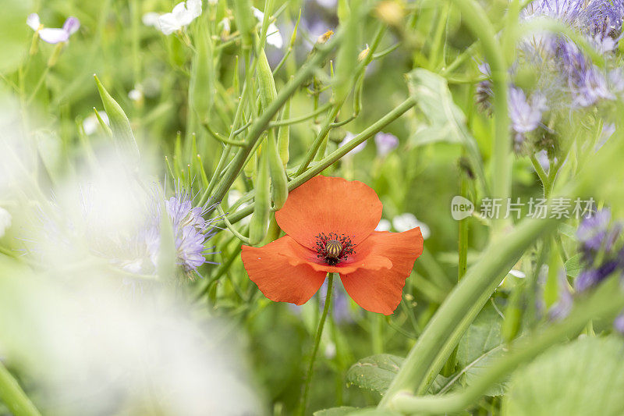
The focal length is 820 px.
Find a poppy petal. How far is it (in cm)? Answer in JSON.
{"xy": [342, 267], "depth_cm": 34.7}
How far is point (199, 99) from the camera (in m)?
0.289
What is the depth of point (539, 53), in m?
0.340
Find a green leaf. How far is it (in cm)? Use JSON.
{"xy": [441, 116], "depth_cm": 28.3}
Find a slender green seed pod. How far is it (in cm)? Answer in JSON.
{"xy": [202, 76], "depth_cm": 28.6}
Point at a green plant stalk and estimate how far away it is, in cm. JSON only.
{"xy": [335, 154], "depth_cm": 33.2}
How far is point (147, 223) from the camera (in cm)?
33.8
